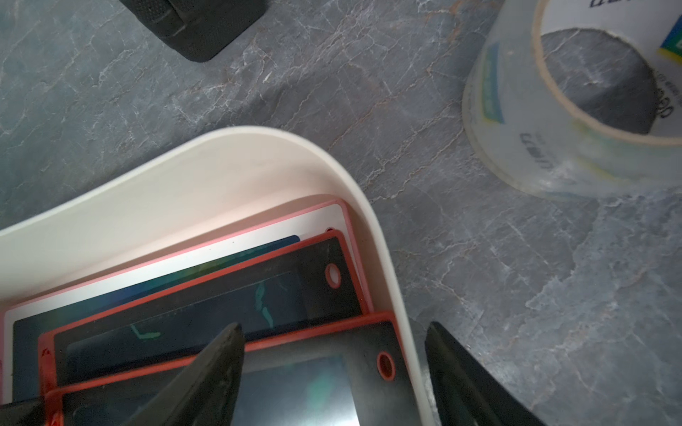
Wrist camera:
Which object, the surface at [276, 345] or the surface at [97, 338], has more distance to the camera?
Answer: the surface at [97, 338]
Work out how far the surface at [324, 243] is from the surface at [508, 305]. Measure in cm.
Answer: approximately 9.9 centimetres
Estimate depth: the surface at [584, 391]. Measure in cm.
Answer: approximately 11.2 centimetres
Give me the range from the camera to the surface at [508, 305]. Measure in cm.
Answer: approximately 12.2 centimetres
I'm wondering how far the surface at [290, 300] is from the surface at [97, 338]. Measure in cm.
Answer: approximately 14.0 centimetres
